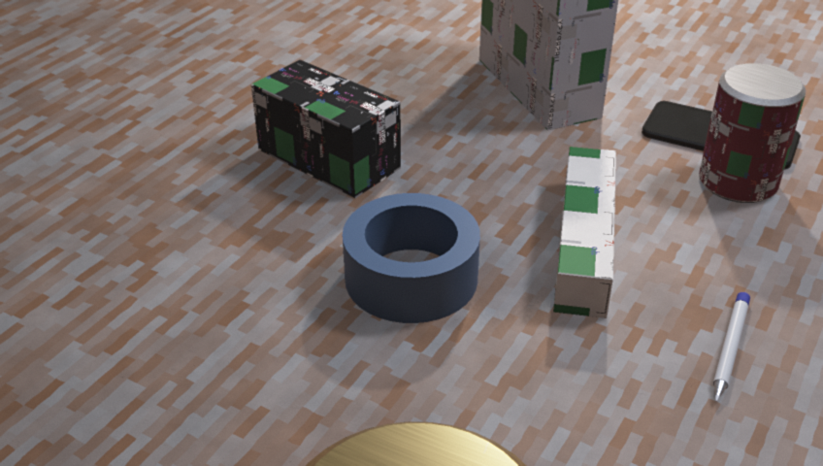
Operator: Between the can at [751, 132] and the pen at [731, 344], which is further from where the shot was taken?
Robot: The can.
Operator: I need the actual distance from the pen at [731, 344] to the can at [751, 132], not the on-screen one.
Robot: Roughly 21.5 cm.
Operator: How far is the box at [586, 234] from me, looking through this camera?
Robot: Roughly 79.0 cm.
Operator: Depth of the spot at [582, 269] from the viewer?
Robot: I'd say 75.4 cm.
Operator: I'm wondering how far the spot at [120, 123] is from the spot at [612, 234].
Robot: approx 53.2 cm
Operator: Give me the direct distance from the spot at [91, 422] to the box at [586, 234].
Robot: I get 40.9 cm.
Operator: What distance is the spot at [317, 430] from the camera at?
Robot: About 68.0 cm.
